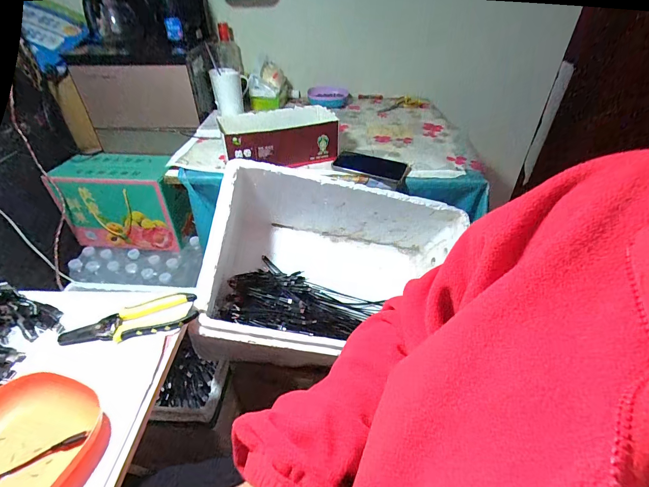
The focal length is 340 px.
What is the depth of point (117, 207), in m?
0.938
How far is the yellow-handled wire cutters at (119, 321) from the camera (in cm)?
46.2
